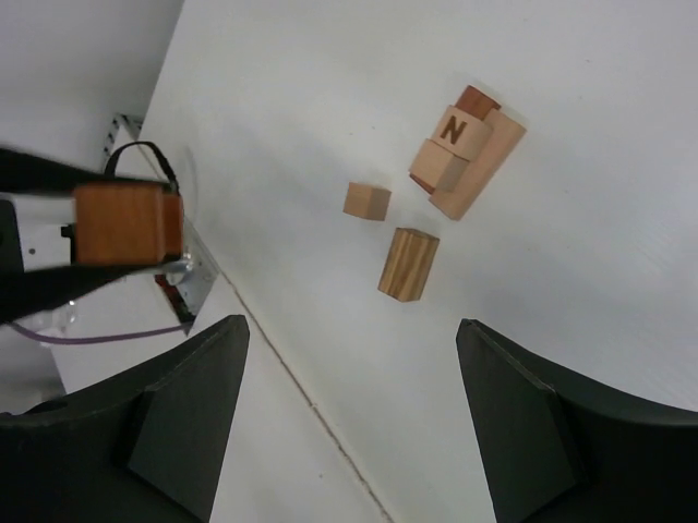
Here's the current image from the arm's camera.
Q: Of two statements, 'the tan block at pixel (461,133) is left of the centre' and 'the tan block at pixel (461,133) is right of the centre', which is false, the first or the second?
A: the first
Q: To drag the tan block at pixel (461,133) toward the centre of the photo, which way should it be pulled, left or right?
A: left
